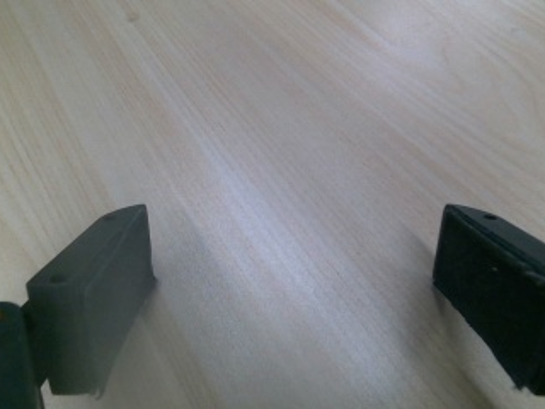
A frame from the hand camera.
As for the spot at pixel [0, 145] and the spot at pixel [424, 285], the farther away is the spot at pixel [0, 145].
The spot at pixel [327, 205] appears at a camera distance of 11.5 centimeters.
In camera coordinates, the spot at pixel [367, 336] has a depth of 9.6 centimeters.
